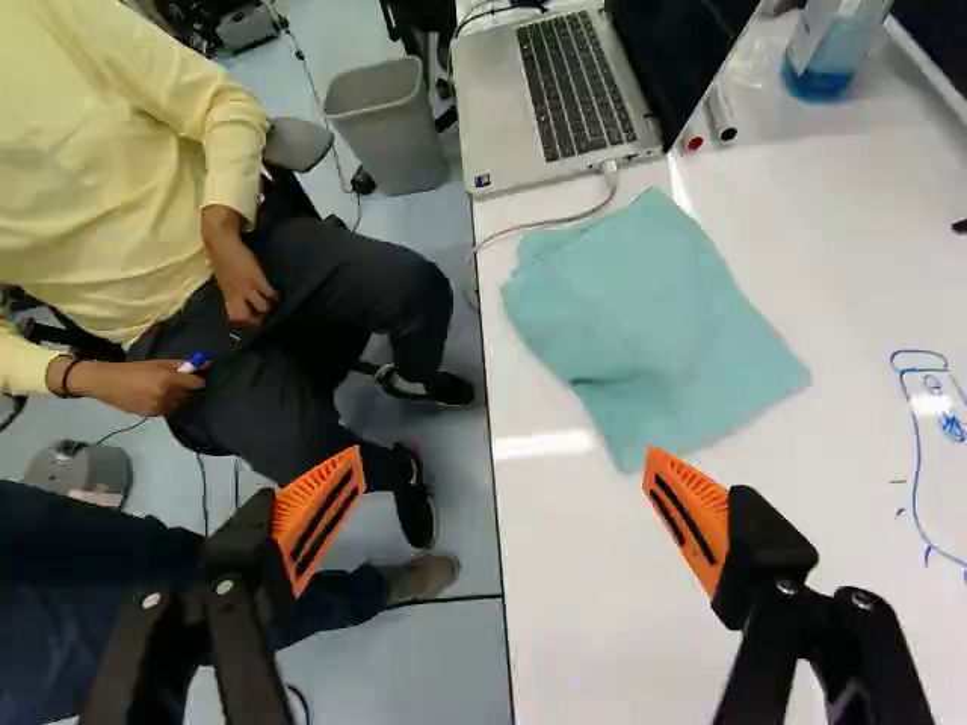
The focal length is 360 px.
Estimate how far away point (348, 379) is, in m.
1.270
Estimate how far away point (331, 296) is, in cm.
62.9
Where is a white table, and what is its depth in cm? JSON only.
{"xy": [605, 635], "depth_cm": 25.7}
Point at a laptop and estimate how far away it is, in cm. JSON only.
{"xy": [565, 83], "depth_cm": 45.1}
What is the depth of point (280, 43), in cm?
221.5
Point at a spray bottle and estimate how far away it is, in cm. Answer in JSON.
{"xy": [831, 47], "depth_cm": 34.7}
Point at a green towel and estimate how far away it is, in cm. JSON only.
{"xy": [651, 323], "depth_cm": 30.5}
